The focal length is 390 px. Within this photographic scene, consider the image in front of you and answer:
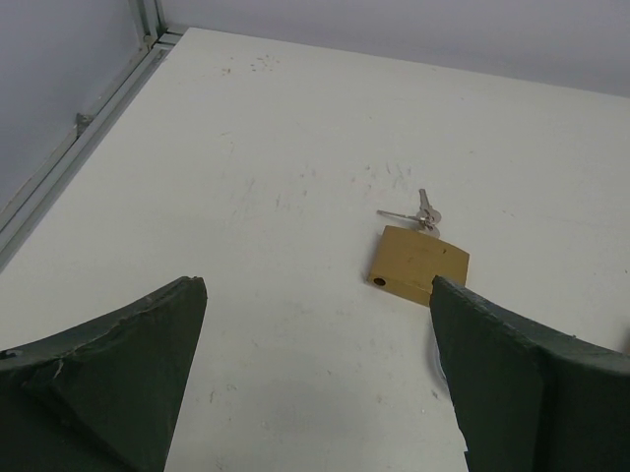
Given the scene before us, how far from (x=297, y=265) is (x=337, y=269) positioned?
29 mm

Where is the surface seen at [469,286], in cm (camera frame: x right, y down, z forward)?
(11.5, 3.5, 28.7)

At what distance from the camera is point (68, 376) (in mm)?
70

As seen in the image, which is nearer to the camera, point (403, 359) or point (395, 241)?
point (403, 359)

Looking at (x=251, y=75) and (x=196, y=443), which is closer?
(x=196, y=443)

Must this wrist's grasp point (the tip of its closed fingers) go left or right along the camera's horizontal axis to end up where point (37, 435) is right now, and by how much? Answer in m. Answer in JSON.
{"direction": "left", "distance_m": 0.046}

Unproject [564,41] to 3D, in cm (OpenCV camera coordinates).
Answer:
(31.9, -25.4, 48.9)

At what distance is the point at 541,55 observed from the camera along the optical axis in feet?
1.654

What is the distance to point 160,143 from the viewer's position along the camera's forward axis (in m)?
0.354

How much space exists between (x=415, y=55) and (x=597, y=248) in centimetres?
34.2

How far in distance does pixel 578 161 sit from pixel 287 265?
13.23 inches

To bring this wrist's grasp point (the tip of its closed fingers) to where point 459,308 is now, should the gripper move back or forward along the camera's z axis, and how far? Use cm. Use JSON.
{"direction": "back", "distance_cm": 3.1}

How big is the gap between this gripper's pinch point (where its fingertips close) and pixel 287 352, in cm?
10.7

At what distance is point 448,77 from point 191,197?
365 millimetres

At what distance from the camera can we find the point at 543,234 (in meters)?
0.329

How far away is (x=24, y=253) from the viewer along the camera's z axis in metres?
0.267

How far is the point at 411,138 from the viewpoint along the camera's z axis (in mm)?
397

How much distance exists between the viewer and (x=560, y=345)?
83mm

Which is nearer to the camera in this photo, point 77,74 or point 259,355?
point 259,355

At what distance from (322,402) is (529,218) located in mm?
246

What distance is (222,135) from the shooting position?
1.216 ft

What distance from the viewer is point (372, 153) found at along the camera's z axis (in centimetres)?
37.5

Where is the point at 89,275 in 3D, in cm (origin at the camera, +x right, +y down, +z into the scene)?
(-15.5, 2.5, 26.1)

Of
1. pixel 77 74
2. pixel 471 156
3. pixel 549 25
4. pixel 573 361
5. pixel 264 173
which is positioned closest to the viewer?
pixel 573 361

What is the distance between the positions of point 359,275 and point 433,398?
9.5 centimetres

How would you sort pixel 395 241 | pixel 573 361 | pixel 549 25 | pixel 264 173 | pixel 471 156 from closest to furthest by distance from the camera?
pixel 573 361
pixel 395 241
pixel 264 173
pixel 471 156
pixel 549 25

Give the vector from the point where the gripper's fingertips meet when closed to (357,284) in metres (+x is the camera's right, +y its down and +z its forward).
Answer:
(0.030, 0.014, 0.129)
